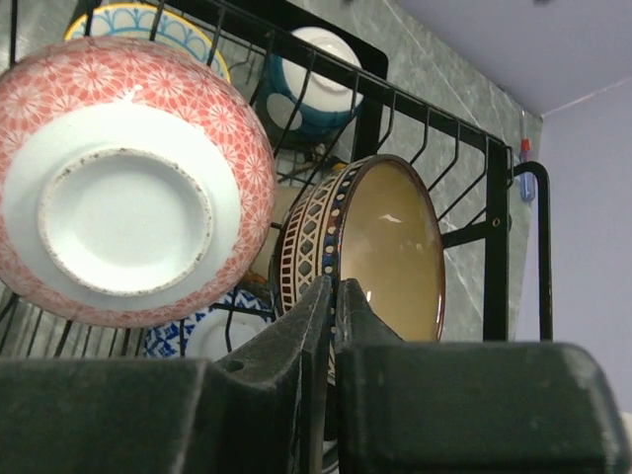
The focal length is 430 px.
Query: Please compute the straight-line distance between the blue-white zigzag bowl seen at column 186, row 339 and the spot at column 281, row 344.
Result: I'd say 10.5 inches.
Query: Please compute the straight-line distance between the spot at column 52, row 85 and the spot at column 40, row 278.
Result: I'd say 2.4 inches.
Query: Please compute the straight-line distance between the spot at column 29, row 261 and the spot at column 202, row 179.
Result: I'd say 2.3 inches.
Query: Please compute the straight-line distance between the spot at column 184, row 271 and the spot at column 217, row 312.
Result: I'd say 8.2 inches.
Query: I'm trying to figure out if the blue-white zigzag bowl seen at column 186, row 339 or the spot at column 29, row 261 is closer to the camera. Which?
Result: Going with the spot at column 29, row 261.
